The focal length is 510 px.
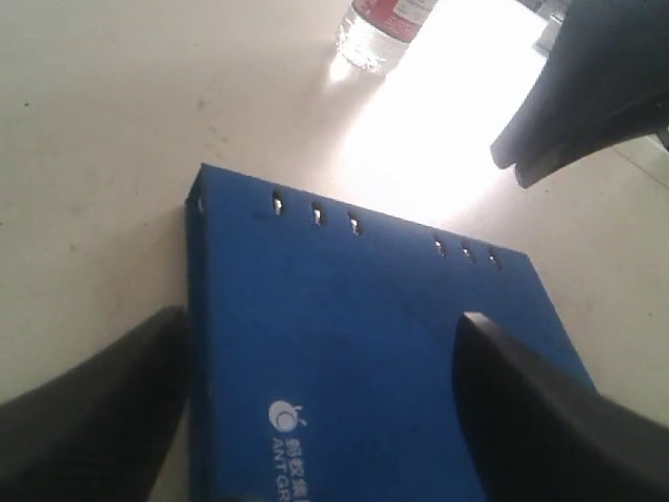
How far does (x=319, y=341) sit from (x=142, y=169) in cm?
11.8

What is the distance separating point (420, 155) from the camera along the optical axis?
385mm

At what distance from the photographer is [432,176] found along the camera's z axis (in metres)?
0.37

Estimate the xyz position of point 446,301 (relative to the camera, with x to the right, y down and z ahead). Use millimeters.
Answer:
(49, 32, 220)

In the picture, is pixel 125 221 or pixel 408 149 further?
pixel 408 149

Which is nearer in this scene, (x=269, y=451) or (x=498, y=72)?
(x=269, y=451)

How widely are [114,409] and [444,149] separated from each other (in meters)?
0.37

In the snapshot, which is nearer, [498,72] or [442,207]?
[442,207]

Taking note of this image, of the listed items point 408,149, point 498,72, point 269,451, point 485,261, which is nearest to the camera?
point 269,451

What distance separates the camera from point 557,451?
0.07 m

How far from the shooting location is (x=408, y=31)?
418mm

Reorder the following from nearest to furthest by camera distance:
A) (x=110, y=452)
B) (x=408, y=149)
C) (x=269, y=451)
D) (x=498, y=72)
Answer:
(x=110, y=452), (x=269, y=451), (x=408, y=149), (x=498, y=72)

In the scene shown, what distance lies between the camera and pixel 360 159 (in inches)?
13.20

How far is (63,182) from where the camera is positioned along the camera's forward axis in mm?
202

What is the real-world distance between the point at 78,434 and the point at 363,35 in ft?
1.32

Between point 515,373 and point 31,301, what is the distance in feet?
0.47

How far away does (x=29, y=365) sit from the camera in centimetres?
14.7

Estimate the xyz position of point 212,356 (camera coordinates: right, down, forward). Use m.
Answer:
(-0.034, 0.036, 0.146)

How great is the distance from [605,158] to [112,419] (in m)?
0.70

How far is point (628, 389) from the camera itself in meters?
0.29

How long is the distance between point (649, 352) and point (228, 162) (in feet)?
0.97

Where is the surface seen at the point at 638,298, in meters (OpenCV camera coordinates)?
(0.232, 0.054, 0.394)

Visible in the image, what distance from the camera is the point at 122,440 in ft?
0.27
